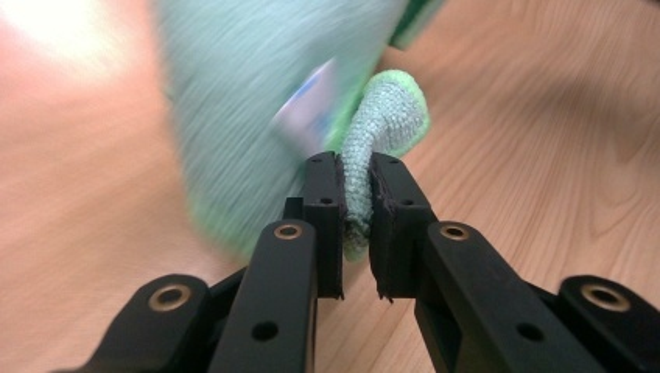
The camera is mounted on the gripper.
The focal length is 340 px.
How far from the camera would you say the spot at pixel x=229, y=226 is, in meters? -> 0.101 m.
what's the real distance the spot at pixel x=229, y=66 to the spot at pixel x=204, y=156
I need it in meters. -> 0.026 m.
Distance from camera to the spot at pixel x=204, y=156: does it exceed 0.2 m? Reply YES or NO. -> NO.
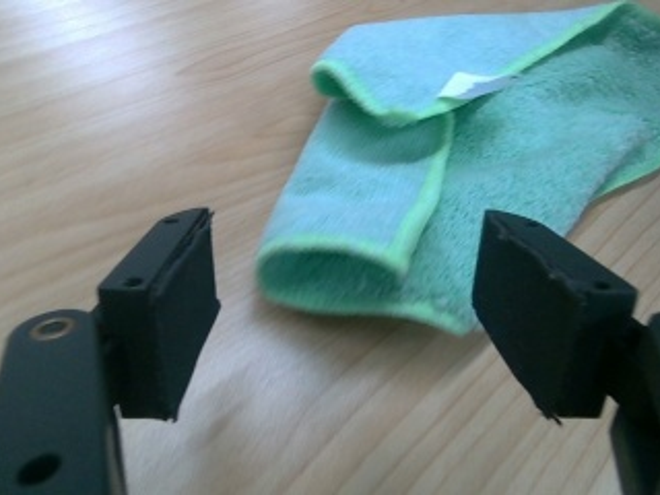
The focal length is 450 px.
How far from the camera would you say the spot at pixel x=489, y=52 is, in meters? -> 0.214 m.
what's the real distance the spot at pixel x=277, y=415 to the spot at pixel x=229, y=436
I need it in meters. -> 0.015 m.
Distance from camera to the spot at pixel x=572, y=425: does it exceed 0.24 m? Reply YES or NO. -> NO.
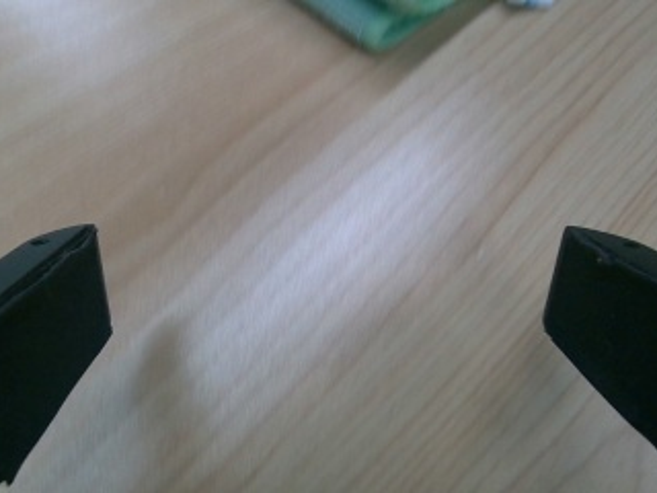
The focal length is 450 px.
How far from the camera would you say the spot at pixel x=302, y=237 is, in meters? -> 0.125 m.
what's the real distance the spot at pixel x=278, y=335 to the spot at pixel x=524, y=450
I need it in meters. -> 0.064 m.
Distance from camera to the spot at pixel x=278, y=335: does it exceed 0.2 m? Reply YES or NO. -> NO.
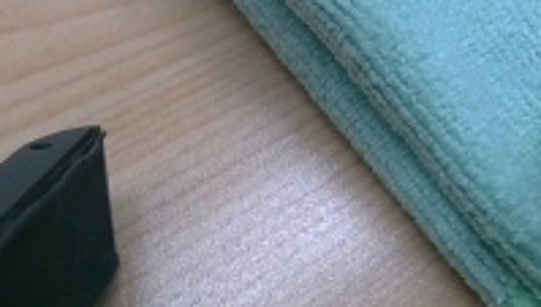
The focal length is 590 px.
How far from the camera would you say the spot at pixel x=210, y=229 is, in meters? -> 0.105 m.
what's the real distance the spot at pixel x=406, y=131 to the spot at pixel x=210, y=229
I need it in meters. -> 0.038 m.
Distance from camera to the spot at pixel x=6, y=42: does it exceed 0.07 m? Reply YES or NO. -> YES.
